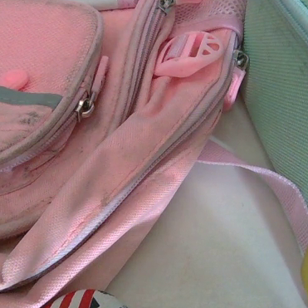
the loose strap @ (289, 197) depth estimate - 16.3 cm
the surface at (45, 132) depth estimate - 14.7 cm
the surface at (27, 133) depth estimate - 14.5 cm
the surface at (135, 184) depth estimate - 15.2 cm
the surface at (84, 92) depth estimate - 16.4 cm
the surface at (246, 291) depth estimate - 14.8 cm
